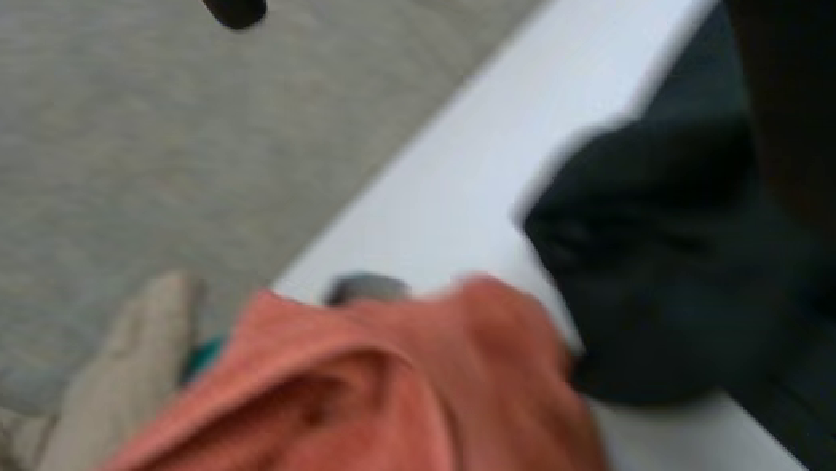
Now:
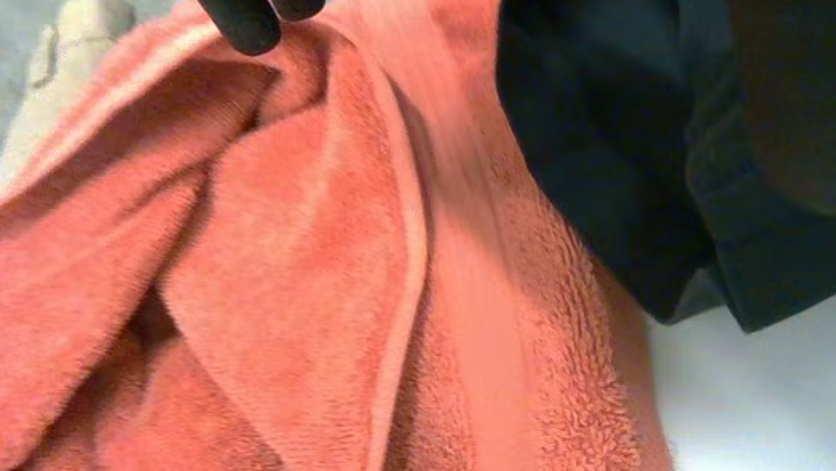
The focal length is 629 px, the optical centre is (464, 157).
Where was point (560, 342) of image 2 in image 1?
out of view
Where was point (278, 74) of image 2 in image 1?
[344, 383]
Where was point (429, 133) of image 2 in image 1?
[467, 441]
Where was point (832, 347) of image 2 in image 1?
out of view
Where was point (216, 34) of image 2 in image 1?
[309, 357]
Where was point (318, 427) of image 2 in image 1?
out of view
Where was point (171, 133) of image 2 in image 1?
[250, 428]
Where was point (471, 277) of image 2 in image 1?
out of view
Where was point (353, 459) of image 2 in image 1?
out of view
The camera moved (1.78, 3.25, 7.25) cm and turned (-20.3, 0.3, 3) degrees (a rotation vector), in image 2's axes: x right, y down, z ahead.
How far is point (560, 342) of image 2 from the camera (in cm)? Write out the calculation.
Match in image 1: out of view, so can't triangulate
Depth ≈ 17.8 cm
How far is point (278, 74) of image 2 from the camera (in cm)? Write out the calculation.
Match in image 1: (344, 383)
Lens distortion: small
Without the rotation = (344, 383) rotated by (20.3, -0.3, -3) degrees = (354, 157)
Parallax in y = 157 - 74 = 83 px
Pixels from centre = 157 - 157 = 0 px
Depth = (focal length × move down - pixels from centre × move ahead) / parallax = (629 × 3.25 - 0 × 7.25) / 83 = (2044.25 - 0) / 83 = 2044.25 / 83 = 24.6 cm
